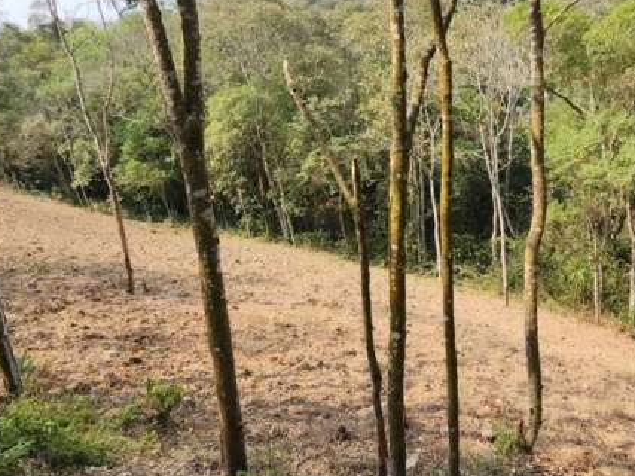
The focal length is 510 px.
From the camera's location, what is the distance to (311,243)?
1936cm

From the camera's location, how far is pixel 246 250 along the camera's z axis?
16.7 m

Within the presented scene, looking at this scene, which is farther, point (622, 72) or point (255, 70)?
point (255, 70)

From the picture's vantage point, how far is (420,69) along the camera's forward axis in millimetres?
2753

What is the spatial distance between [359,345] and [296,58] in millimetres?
11688

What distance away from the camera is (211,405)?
5.55m

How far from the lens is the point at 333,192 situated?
61.8 ft

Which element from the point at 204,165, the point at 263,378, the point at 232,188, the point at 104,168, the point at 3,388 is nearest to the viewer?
the point at 204,165

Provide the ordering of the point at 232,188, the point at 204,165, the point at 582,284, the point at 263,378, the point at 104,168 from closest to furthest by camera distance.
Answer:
the point at 204,165
the point at 263,378
the point at 104,168
the point at 582,284
the point at 232,188

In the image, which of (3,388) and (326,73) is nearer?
(3,388)

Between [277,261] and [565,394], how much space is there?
9.58m

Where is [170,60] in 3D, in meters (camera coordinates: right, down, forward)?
(-0.88, -1.07, 2.96)

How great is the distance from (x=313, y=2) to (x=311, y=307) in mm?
31865

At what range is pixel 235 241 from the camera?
18.7 meters

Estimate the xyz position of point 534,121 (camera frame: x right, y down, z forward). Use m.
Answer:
(1.89, -1.02, 4.37)

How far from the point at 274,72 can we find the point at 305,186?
14.1 feet

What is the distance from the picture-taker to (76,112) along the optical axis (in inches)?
778

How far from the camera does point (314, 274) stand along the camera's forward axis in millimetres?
14080

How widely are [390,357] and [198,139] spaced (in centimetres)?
174

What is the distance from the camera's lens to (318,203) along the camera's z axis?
19.8 meters

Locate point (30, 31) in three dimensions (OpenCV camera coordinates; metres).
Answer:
(-17.05, -12.25, 29.15)

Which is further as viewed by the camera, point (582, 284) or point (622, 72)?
point (582, 284)

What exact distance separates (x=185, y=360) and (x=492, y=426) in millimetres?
3788
